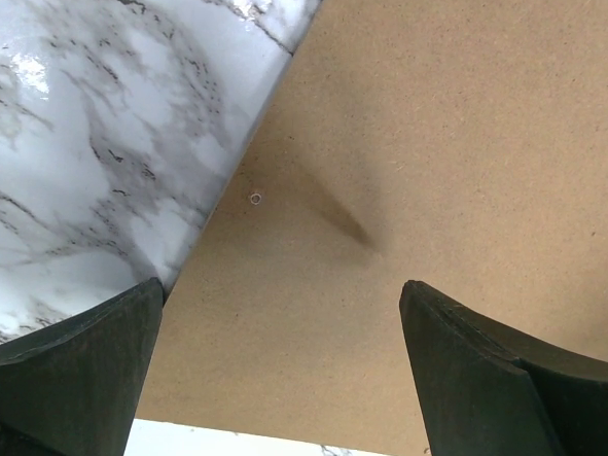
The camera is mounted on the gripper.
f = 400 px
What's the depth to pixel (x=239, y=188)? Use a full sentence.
Pixel (x=239, y=188) is at a depth of 14.1 centimetres.
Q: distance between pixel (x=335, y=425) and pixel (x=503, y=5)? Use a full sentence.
The distance of pixel (x=335, y=425) from pixel (x=503, y=5) is about 20.8 centimetres.
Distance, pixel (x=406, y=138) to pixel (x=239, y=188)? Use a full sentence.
The straight-line distance between pixel (x=406, y=138) and pixel (x=239, y=188) is 6.3 centimetres.
